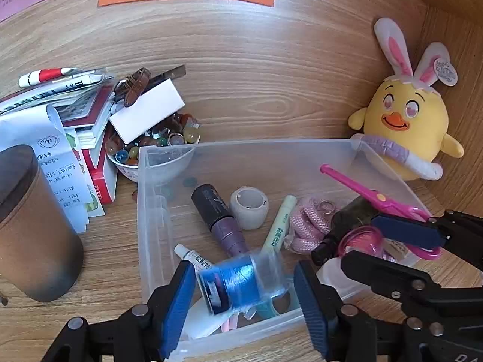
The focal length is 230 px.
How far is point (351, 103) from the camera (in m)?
0.35
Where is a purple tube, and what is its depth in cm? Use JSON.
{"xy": [221, 220], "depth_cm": 20.1}
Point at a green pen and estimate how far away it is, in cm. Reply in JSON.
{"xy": [277, 228], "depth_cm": 21.4}
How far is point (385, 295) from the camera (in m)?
0.10
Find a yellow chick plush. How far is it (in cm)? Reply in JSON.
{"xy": [406, 123], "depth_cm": 26.3}
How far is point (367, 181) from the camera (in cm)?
25.9
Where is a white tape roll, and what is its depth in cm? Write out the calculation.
Position in the image: (248, 207)
Opposite edges: (241, 187), (260, 226)
Span in pixels = sqrt((260 - 241)^2 + (226 - 187)^2) = 43 px
Physical span ≈ 4.3 cm
Depth = focal length * physical span / span in pixels = 230 * 4.3 / 43 = 23.0 cm
